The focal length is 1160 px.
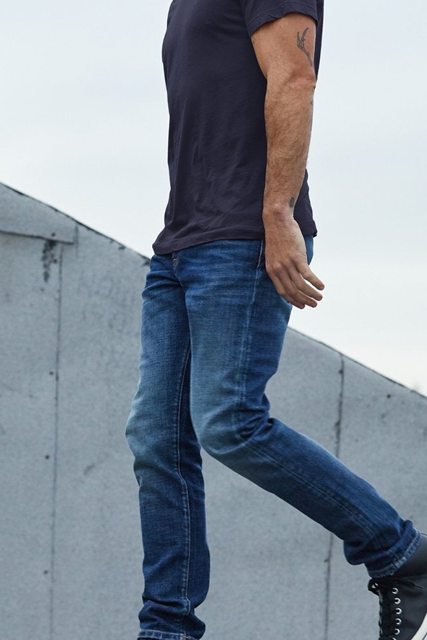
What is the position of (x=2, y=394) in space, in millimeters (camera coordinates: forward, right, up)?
(4984, -902, -319)

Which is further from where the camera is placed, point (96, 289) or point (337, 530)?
point (96, 289)

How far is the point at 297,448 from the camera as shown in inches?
107

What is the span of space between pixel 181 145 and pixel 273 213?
1.10 ft

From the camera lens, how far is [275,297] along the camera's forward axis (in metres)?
2.72

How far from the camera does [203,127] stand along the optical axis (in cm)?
277

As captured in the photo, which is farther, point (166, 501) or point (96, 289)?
point (96, 289)

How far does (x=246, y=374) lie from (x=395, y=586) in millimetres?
646

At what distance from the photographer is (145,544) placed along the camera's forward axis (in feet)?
9.36

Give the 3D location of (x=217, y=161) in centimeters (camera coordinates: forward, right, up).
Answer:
(275, 1, 38)

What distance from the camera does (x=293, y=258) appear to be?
2635mm

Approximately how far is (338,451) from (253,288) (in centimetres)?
297

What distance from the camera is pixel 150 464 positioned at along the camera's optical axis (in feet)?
9.36

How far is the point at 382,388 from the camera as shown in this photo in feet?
18.4

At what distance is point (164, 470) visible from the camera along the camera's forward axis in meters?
2.85

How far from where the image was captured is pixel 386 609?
2854 millimetres

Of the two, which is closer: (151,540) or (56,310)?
(151,540)

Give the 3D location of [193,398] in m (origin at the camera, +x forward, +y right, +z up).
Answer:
(2.72, -0.05, -0.18)

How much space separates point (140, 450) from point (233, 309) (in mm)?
449

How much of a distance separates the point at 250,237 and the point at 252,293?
0.43 ft

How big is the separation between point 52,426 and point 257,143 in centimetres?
263
